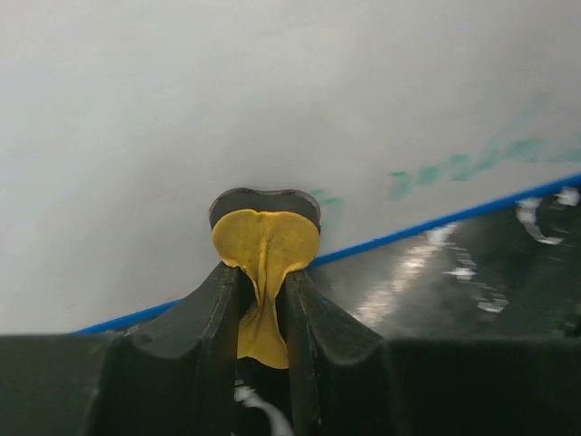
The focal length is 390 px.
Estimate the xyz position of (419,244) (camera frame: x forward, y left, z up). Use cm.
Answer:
(17.4, -5.6, -1.2)

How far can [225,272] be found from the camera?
0.125 metres

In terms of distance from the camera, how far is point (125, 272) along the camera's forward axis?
174 millimetres

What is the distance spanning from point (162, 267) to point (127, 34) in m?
0.113

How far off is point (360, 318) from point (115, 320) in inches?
4.27

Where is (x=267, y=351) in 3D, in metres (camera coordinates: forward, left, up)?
(0.137, 0.008, -0.047)

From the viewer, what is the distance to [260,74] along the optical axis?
0.183 meters

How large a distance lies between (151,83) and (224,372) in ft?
0.475

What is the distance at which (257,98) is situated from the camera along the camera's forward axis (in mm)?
182

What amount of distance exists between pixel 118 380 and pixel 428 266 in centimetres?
15.7

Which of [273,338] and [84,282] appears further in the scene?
[84,282]

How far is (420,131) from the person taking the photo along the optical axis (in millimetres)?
180

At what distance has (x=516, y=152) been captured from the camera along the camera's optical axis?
0.179m

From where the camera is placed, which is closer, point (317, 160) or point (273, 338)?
point (273, 338)

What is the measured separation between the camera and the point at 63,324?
6.69 inches

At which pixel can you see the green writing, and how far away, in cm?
(489, 158), 17.9 cm

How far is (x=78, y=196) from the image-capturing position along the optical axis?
178 mm

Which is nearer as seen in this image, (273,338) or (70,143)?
(273,338)
